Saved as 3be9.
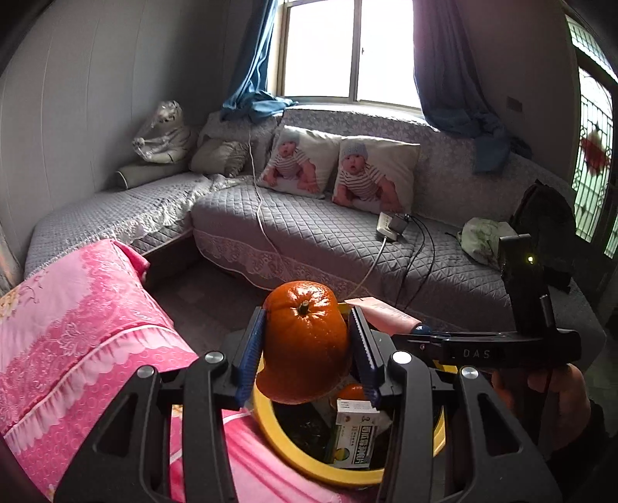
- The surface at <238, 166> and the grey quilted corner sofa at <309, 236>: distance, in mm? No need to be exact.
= 942
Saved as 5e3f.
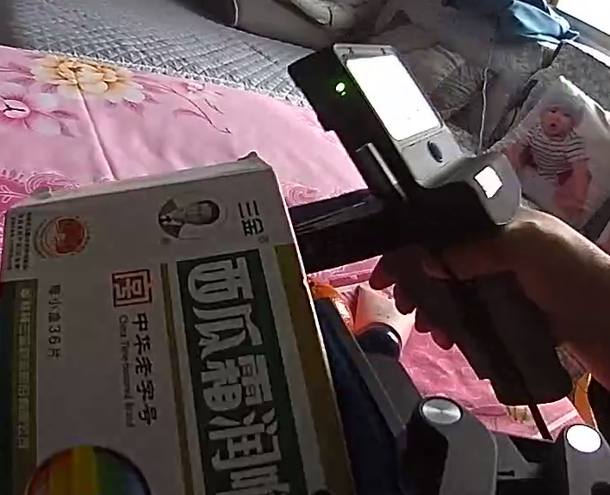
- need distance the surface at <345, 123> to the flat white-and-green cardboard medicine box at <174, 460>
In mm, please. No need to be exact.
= 185
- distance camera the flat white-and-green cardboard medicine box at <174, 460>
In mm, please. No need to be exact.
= 86
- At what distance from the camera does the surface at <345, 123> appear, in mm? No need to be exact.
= 240
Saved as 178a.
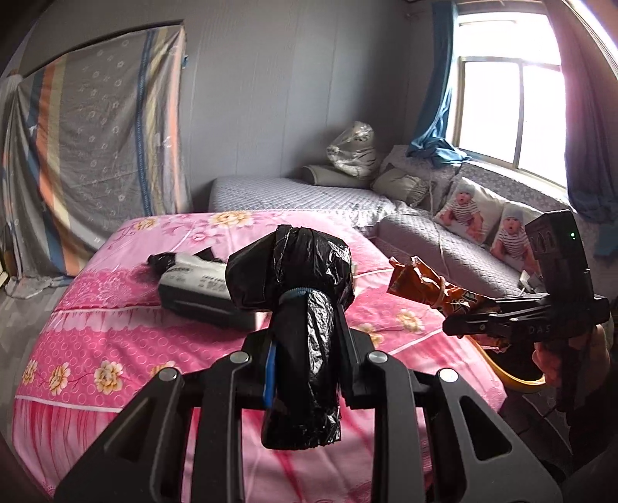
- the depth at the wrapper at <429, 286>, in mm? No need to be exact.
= 189
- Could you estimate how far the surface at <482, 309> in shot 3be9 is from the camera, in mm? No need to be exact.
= 557
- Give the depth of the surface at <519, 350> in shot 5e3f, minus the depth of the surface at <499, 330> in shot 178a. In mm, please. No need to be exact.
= 117
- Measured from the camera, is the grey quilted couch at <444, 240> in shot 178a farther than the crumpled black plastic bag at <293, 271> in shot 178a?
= yes
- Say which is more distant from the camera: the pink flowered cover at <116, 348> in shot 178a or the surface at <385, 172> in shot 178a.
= surface at <385, 172> in shot 178a
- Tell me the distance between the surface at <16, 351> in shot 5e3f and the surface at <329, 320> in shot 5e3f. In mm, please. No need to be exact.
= 64
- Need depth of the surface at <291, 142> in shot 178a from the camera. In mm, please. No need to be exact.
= 1923
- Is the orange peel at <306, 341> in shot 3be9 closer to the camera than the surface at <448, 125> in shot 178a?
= yes
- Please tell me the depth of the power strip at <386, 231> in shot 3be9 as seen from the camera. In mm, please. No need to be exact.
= 790
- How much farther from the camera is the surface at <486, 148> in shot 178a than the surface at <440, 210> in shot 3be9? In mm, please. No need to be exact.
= 506
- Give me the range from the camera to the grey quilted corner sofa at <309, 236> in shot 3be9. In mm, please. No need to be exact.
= 770
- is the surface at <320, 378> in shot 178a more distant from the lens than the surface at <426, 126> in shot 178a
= no
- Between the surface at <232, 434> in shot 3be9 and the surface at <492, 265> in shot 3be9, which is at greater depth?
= surface at <492, 265> in shot 3be9
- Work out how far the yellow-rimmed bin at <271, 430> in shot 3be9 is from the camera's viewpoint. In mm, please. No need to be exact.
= 189
